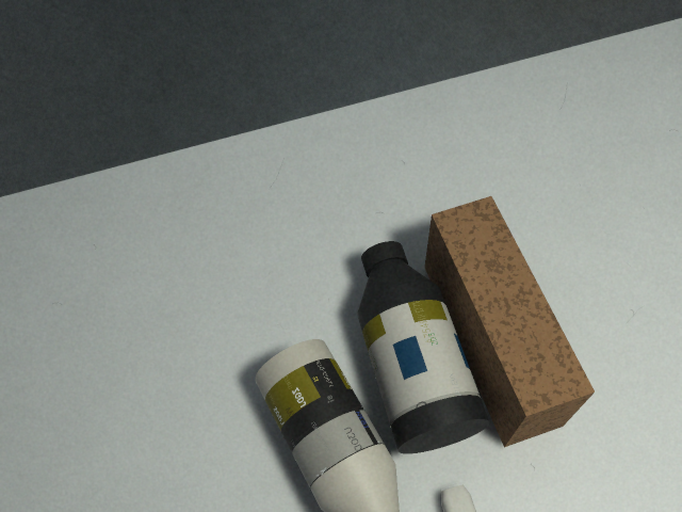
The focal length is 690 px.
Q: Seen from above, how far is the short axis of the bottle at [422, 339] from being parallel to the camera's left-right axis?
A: 10°
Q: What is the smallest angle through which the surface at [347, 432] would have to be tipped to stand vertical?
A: 72°
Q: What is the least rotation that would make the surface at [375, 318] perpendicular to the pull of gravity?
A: 45°
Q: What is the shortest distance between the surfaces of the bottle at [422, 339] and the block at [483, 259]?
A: 0.4 cm
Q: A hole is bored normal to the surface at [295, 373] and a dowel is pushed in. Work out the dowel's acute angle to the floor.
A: 85°
